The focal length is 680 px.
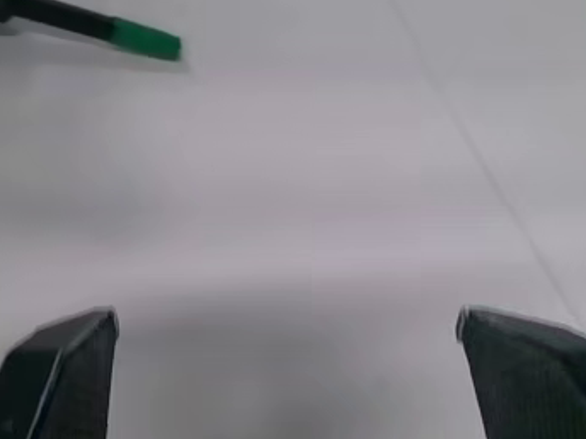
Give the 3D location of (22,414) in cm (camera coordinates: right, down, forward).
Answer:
(-2.7, 1.9, 6.2)

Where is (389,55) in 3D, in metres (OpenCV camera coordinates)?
(0.052, -0.091, 0.397)

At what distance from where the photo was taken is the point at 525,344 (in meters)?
0.085

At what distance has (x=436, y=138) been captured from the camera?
367mm

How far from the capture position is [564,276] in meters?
0.339

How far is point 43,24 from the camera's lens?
11.83 inches

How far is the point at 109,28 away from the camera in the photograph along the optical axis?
29.5 cm

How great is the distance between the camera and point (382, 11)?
424 millimetres

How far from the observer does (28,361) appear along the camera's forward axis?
0.069 m

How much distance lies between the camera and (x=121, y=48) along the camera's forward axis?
31.2 cm

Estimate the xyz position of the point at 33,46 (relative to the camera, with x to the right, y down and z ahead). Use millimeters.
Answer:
(-114, -76, 290)

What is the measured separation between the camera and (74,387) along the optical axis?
7.2cm
